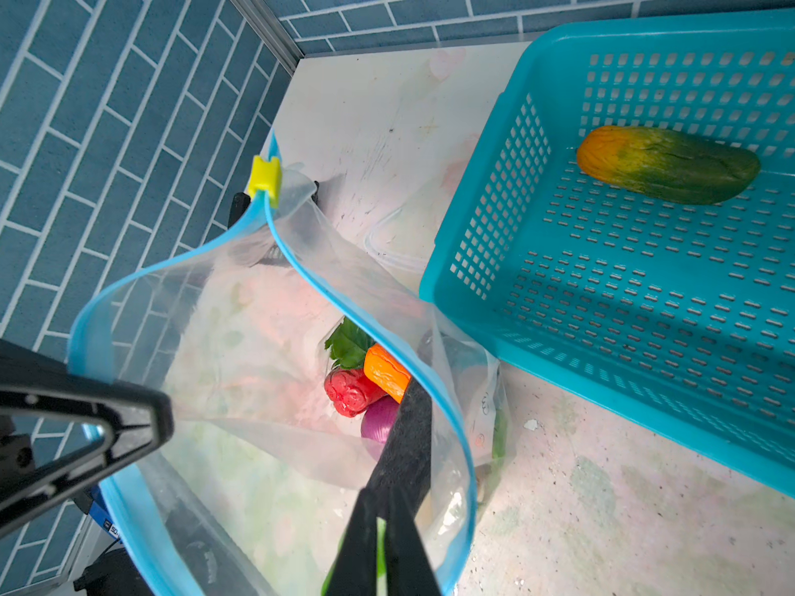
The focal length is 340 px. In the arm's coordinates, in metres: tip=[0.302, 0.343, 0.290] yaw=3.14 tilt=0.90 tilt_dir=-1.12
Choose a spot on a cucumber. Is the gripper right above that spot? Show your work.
Cucumber: at (667, 164)
Going straight down, the gripper lands at: (511, 450)
Gap right in the picture ≈ 0.155 m
Gap up in the picture ≈ 0.211 m
Picture right, in the arm's axes = (cos(yaw), sin(yaw)) = (cos(3.14), sin(3.14)) = (-1.000, 0.002)
Picture up, in the arm's axes = (-sin(yaw), cos(yaw)) = (-0.002, -1.000)
Move = gap right × picture right + gap up × picture up = 0.155 × (-1.000, 0.002) + 0.211 × (-0.002, -1.000) = (-0.155, -0.211) m
Goal = tip + move = (0.302, 0.343) + (-0.155, -0.211) = (0.147, 0.132) m
Length of the move = √((-0.155)² + (-0.211)²) = 0.262 m
Lined up (within 0.02 m)? 0.262 ≥ 0.02, so no
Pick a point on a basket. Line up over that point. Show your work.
Basket: at (500, 206)
Going straight down, the gripper lands at: (511, 450)
Gap right in the picture ≈ 0.026 m, ignoring height (the point only appears left of the landing spot because of the viewpoint)
Gap up in the picture ≈ 0.208 m
Picture right, in the arm's axes = (cos(yaw), sin(yaw)) = (cos(3.14), sin(3.14)) = (-1.000, 0.002)
Picture up, in the arm's axes = (-sin(yaw), cos(yaw)) = (-0.002, -1.000)
Move = gap right × picture right + gap up × picture up = 0.026 × (-1.000, 0.002) + 0.208 × (-0.002, -1.000) = (-0.026, -0.208) m
Goal = tip + move = (0.302, 0.343) + (-0.026, -0.208) = (0.276, 0.135) m
Length of the move = √((-0.026)² + (-0.208)²) = 0.210 m
Lined up before the move (within 0.02 m)? 0.210 ≥ 0.02, so no
